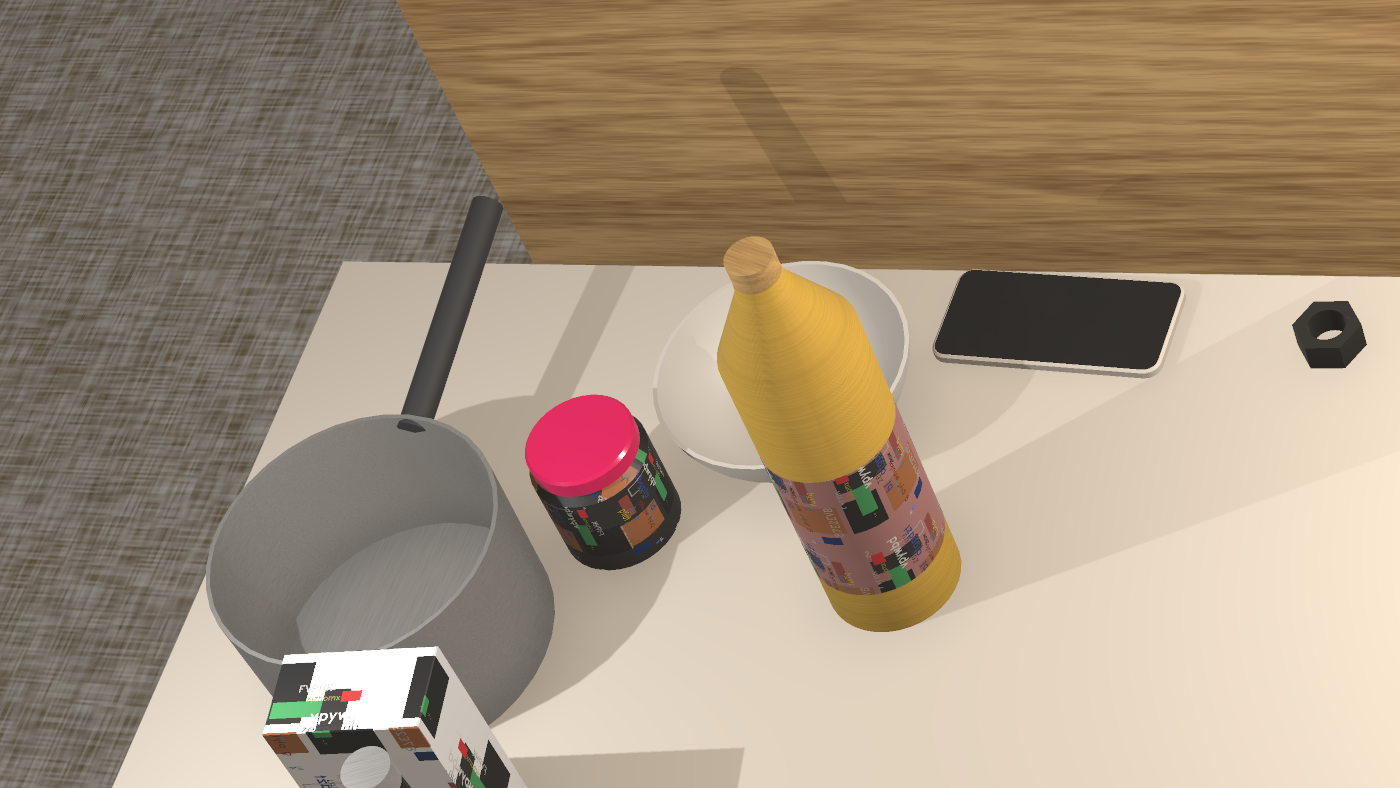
**Question:** How far from the pot seen at (x=390, y=534) is the jar seen at (x=602, y=482)?
**Answer:** about 0.21m

**Question:** Any idea how far the phone seen at (x=1060, y=323) is from pixel (x=980, y=254)?
**Answer:** about 0.40m

**Question:** Tell me the distance between the bottle seen at (x=834, y=444) and pixel (x=302, y=78).
**Answer:** about 2.08m

**Question:** Which is nearest the camera out of the pot seen at (x=390, y=534) and the bottle seen at (x=834, y=444)?
**Answer:** the bottle

**Question:** Need to know if pixel (x=302, y=78) is further from the camera than pixel (x=438, y=488). True or false?
**Answer:** true

**Question:** Work out how far pixel (x=980, y=254) is from the camera's viewpoint.
**Answer:** about 2.71m

**Question:** In this picture, how far from the camera is the phone seen at (x=1060, y=323)?
**Answer:** about 2.32m

**Question:** Can you measure pixel (x=265, y=474) to pixel (x=447, y=687)?
**Answer:** about 0.27m

